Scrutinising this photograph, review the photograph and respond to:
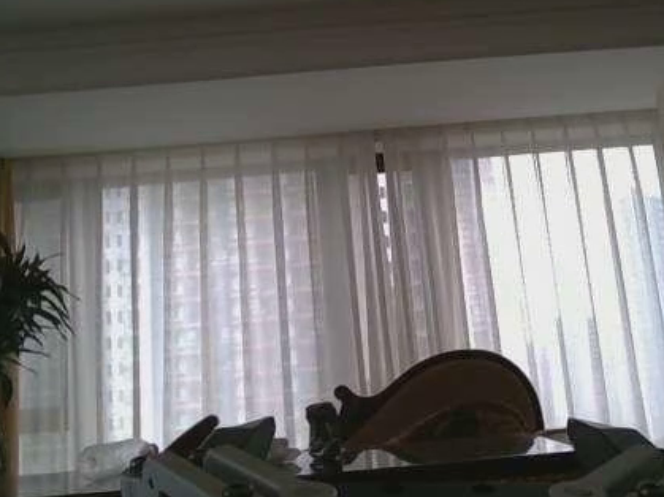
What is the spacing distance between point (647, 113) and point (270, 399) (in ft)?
8.498

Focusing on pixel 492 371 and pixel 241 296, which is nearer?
pixel 492 371

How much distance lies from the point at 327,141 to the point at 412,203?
58.2 centimetres

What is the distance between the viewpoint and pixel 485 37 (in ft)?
8.283

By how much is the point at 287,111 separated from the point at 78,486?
7.169ft

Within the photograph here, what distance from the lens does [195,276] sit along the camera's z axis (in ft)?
10.961

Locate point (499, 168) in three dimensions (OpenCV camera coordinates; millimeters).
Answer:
(925, -439, 3369)

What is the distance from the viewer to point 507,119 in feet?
11.250

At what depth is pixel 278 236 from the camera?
3358mm

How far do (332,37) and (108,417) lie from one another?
7.040 feet

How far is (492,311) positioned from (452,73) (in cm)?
124.4

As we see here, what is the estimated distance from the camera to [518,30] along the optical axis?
2518mm

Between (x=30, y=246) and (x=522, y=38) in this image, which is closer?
(x=522, y=38)

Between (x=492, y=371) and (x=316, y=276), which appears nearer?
(x=492, y=371)

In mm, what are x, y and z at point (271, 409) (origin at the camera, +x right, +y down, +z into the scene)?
(-293, 798, 3067)

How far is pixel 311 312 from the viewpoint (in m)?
3.248

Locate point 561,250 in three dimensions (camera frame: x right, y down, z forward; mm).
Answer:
(1229, 11, 3221)

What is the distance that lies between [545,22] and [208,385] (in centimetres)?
231.3

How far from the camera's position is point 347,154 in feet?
11.296

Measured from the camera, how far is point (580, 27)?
2.499 metres

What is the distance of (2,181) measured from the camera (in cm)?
341.8
